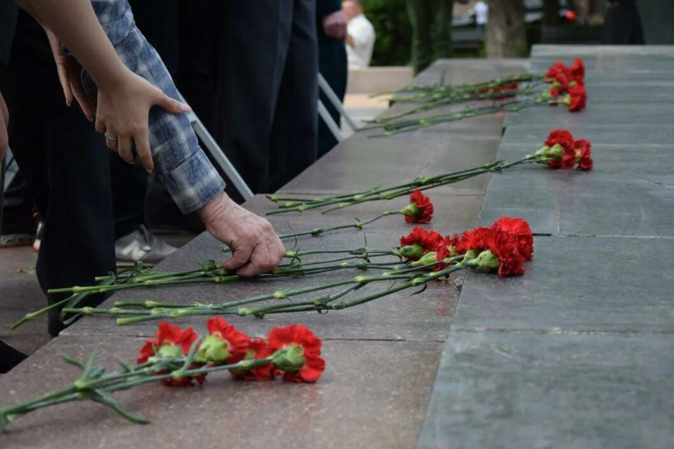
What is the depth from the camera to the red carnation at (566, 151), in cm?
334.4
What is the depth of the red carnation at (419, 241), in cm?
239.6
